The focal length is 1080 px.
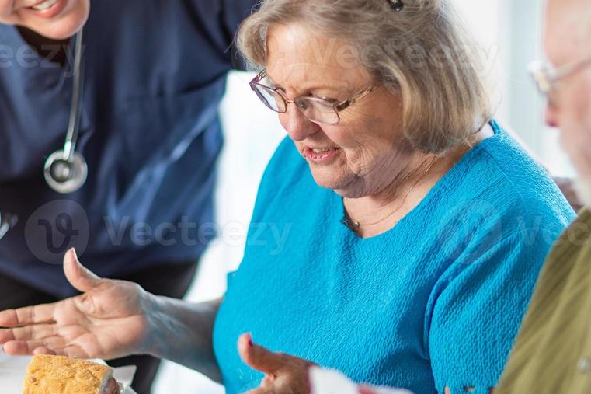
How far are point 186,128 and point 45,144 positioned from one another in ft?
0.99

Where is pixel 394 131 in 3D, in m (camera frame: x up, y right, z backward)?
(0.09, 0.14, -1.55)

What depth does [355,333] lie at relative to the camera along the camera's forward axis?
1538mm

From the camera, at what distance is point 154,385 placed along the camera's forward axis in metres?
2.60

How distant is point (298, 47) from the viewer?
1.54 m

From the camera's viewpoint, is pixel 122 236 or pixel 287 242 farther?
pixel 122 236

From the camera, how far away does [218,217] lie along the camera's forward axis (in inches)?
134

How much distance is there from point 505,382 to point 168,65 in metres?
1.29

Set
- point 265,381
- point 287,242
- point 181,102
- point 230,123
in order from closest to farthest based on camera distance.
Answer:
point 265,381
point 287,242
point 181,102
point 230,123

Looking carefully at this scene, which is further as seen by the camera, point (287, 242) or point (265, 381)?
point (287, 242)

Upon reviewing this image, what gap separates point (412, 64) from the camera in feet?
4.96

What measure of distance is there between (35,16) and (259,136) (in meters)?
1.44

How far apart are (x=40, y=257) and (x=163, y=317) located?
0.68 metres

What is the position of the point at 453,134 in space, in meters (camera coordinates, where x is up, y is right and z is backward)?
(0.09, 0.23, -1.55)

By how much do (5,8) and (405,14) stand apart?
761 mm

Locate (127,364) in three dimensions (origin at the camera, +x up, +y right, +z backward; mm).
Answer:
(-368, -370, -2380)

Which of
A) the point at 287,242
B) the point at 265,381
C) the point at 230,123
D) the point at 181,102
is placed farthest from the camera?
the point at 230,123

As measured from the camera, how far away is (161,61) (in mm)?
2277

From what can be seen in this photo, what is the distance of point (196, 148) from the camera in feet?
8.16

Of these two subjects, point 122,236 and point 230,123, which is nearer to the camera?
point 122,236

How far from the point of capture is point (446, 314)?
4.73 feet

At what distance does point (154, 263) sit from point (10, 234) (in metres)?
0.33

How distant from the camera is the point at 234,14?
2230 millimetres
